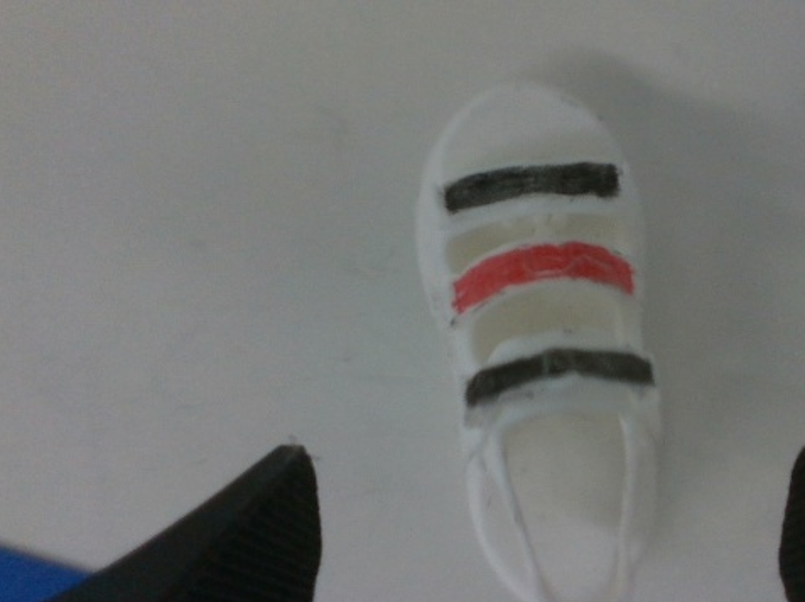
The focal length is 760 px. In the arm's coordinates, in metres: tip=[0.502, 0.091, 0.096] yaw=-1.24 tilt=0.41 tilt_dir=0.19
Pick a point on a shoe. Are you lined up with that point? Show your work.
Shoe: pixel (544, 356)
Spot straight below the gripper: (517, 455)
Error right in the picture ~ 0.006 m
Error up in the picture ~ 0.024 m
Picture right, in the arm's axes = (cos(yaw), sin(yaw)) = (cos(-1.24), sin(-1.24)) = (0.325, -0.946)
Picture up, in the arm's axes = (-sin(yaw), cos(yaw)) = (0.946, 0.325)
Move = error right * picture right + error up * picture up = 0.006 * (0.325, -0.946) + 0.024 * (0.946, 0.325) = (0.025, 0.002) m
New position = tip + move = (0.502, 0.091) + (0.025, 0.002) = (0.527, 0.093) m
Distance to move = sqrt(0.025**2 + 0.002**2) = 0.025 m
Lined up (within 0.02 m)? 0.025 >= 0.02, so no
